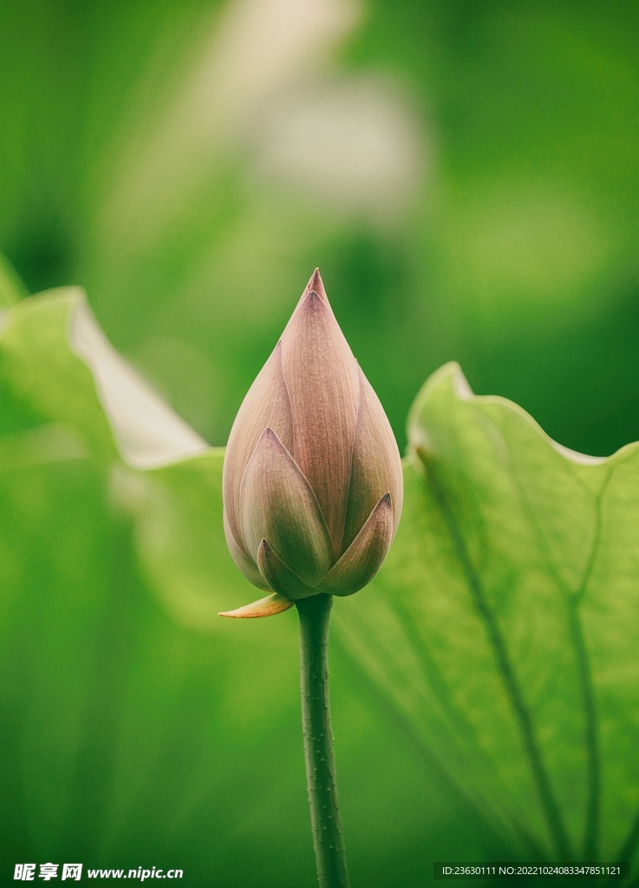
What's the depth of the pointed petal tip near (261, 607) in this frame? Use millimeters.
about 316 millimeters
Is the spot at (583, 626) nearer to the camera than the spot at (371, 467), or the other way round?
the spot at (371, 467)
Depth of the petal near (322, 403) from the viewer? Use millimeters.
about 310 millimeters
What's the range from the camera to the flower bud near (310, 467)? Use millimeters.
about 304 millimeters
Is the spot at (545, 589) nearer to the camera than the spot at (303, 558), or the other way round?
the spot at (303, 558)
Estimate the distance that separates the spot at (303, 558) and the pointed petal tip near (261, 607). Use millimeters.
about 27 millimeters
